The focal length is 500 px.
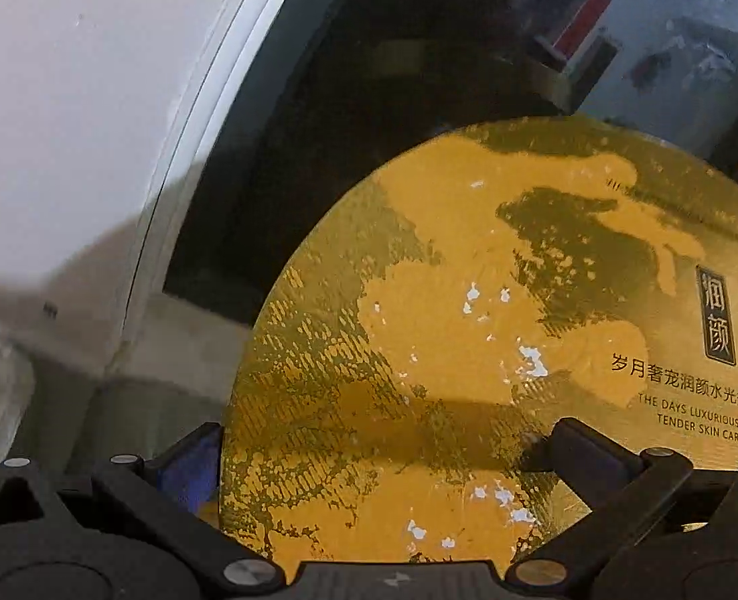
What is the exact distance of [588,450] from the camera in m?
0.112

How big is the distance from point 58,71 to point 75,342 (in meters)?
0.202

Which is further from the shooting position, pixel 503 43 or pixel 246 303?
pixel 246 303

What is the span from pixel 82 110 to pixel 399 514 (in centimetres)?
27.9

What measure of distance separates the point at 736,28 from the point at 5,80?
0.609 metres

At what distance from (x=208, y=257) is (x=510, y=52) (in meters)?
0.321

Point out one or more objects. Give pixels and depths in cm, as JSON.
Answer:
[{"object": "white wall", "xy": [25, 39], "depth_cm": 21.9}, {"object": "dark screen", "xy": [460, 59], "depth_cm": 37.3}]

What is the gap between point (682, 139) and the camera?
41.0 centimetres

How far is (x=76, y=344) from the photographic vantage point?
339 millimetres

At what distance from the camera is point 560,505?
0.129m

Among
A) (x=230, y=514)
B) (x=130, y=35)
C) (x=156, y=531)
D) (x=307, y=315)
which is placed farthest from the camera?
(x=130, y=35)

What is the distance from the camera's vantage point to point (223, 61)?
256mm

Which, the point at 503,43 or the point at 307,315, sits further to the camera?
the point at 503,43

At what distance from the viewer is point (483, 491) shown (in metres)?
0.129

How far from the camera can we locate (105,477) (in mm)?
83

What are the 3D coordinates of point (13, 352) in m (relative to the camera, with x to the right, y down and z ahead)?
(-0.279, 0.040, 0.316)

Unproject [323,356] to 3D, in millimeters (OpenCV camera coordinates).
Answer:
(-13, 16, 139)

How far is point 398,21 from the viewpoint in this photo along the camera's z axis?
0.351 m
